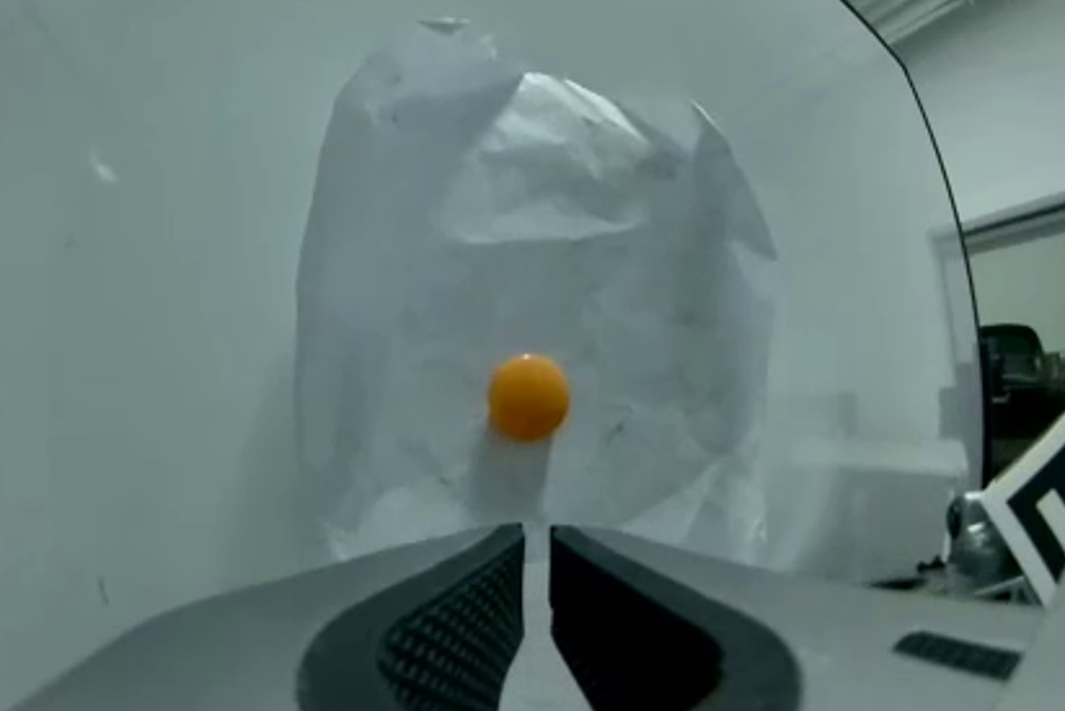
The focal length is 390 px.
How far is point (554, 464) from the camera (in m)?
0.140
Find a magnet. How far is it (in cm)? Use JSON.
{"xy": [528, 399], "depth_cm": 13.2}
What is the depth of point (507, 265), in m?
0.137
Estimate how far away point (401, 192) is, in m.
0.122
